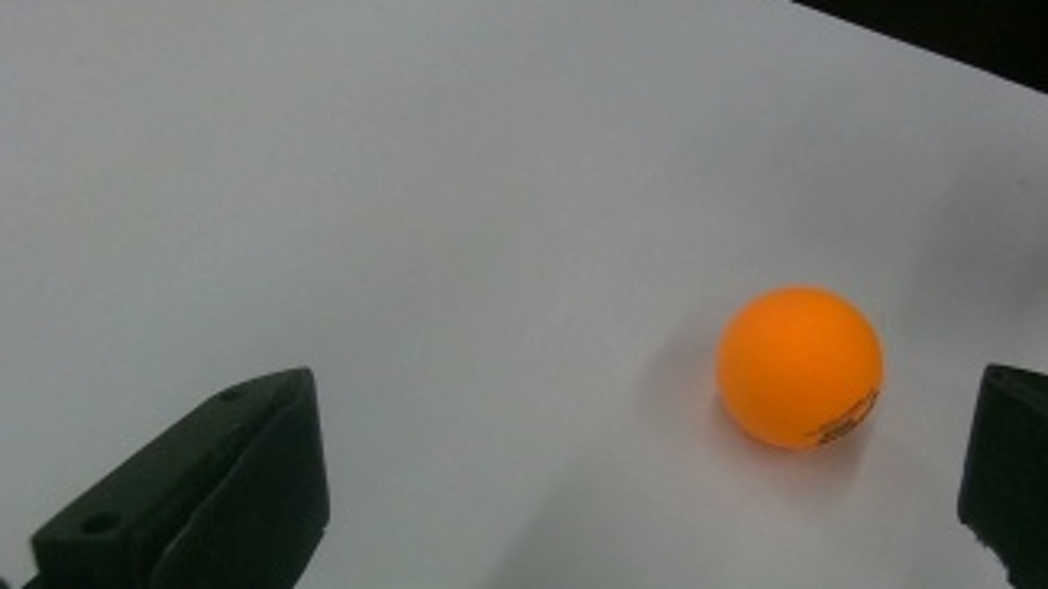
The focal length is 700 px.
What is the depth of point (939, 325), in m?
0.225
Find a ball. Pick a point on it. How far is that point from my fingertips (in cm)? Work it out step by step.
Where the fingertips would meet: at (632, 400), depth ≈ 11.4 cm
Ball: at (800, 364), depth ≈ 16.0 cm
Forward = object depth − fingertip depth = 16.0 − 11.4 = 4.6 cm
Right of the fingertips ≈ 4.2 cm
Down from the fingertips ≈ -0.5 cm
Total distance = √(forward² + right² + down²) = √(4.6² + 4.2² + (-0.5)²) = 6.2 cm
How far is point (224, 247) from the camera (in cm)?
21.0
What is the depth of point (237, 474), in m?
0.071
